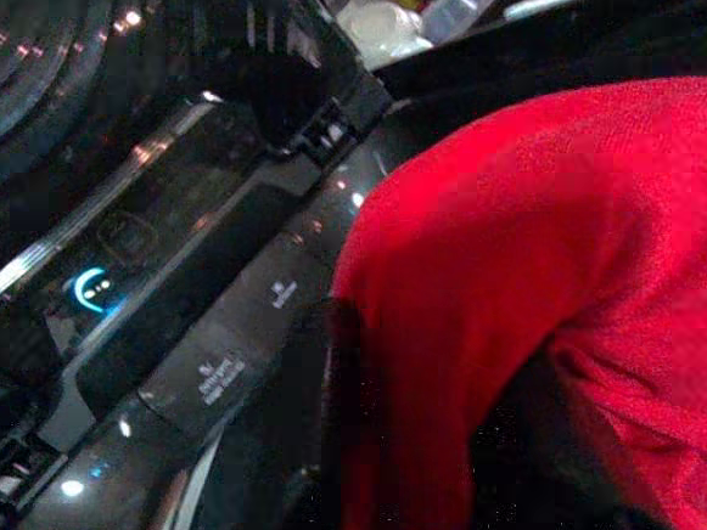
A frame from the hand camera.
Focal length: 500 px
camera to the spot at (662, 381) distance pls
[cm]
8 cm
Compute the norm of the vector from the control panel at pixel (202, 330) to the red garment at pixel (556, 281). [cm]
33 cm
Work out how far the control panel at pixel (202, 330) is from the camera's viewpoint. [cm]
37 cm
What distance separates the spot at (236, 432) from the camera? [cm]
6 cm
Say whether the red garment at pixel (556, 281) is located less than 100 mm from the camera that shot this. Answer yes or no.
yes
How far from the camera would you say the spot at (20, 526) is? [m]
0.30 m
